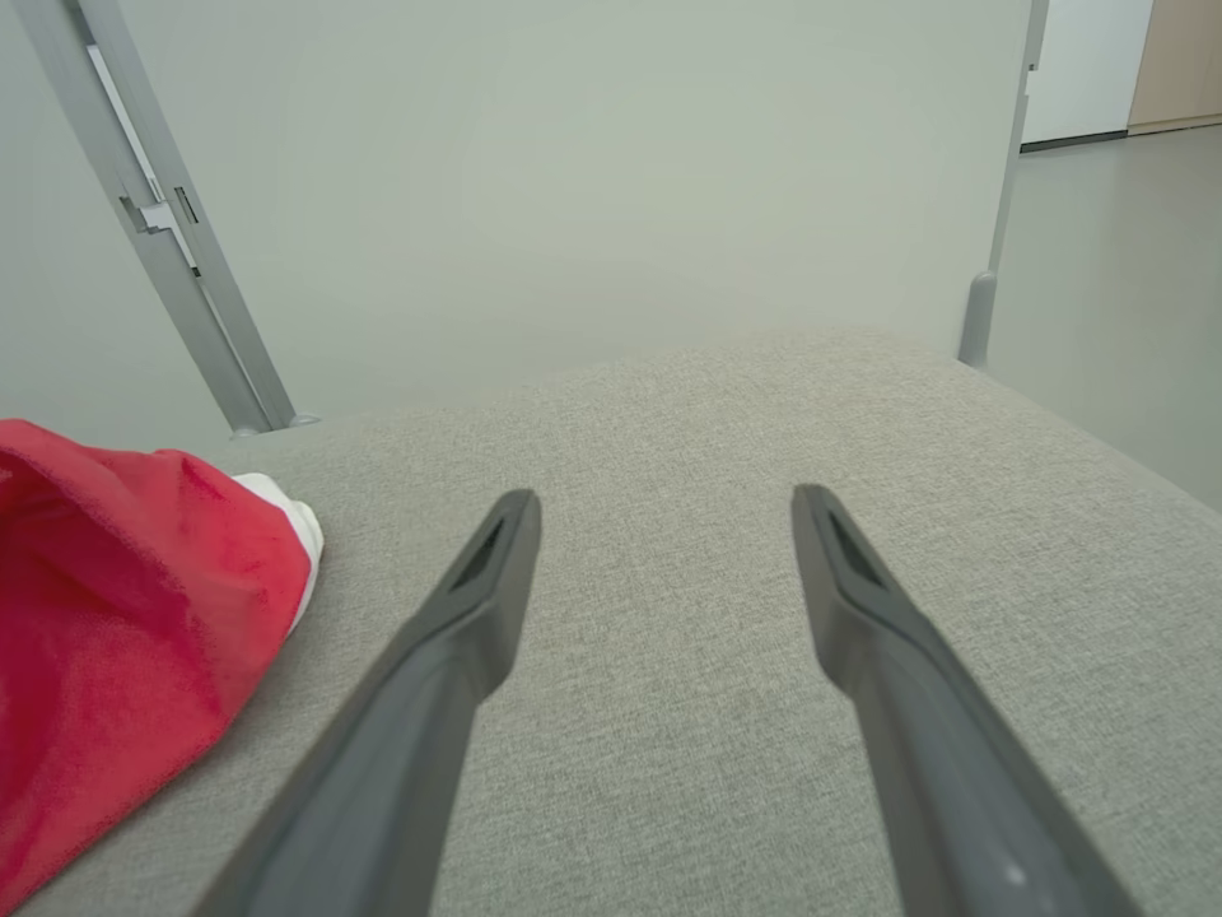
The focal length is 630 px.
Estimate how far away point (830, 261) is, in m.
0.839
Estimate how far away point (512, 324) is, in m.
0.765
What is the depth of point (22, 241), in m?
0.590
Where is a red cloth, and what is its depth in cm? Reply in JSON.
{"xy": [69, 577], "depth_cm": 20.5}
